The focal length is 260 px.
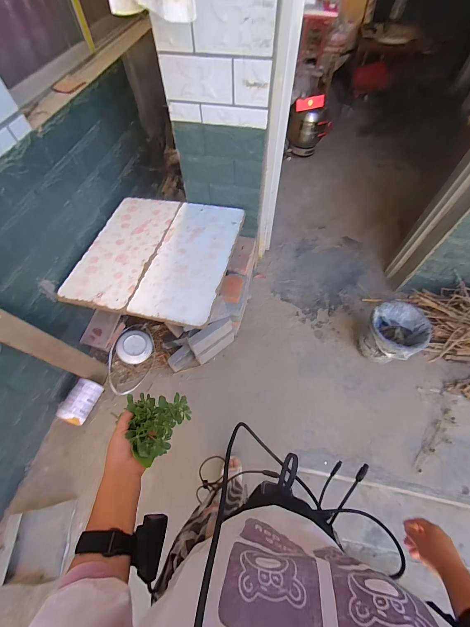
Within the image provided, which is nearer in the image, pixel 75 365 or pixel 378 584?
pixel 378 584

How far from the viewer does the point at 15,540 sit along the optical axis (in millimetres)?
964

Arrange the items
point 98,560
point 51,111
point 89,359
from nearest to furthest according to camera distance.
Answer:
point 98,560, point 51,111, point 89,359

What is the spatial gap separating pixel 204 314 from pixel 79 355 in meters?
0.648

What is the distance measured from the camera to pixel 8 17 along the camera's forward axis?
1046 millimetres

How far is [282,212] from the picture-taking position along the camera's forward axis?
6.238ft

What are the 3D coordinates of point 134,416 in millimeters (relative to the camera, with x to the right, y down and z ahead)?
(-178, 182, 456)

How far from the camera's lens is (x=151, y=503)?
43.18 inches

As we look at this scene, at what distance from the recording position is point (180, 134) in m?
1.081

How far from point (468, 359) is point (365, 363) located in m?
0.589

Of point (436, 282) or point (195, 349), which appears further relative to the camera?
point (436, 282)

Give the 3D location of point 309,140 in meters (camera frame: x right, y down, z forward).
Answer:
(0.659, -1.524, 2.271)

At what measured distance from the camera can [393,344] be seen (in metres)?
1.198

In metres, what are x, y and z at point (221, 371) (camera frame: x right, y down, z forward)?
(-0.075, 0.316, 1.397)

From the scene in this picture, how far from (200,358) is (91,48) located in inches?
62.21

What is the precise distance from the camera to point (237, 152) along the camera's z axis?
1.128 meters

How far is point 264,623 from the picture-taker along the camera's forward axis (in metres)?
0.185

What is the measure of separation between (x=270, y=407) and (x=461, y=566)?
94.9 cm

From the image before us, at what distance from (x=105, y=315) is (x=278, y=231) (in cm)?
129.0

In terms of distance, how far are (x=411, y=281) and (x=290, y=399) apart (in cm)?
102.2

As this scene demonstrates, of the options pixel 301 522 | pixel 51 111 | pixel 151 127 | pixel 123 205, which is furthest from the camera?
pixel 151 127

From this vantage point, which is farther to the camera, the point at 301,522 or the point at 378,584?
the point at 301,522

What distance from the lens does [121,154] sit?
1.401 metres
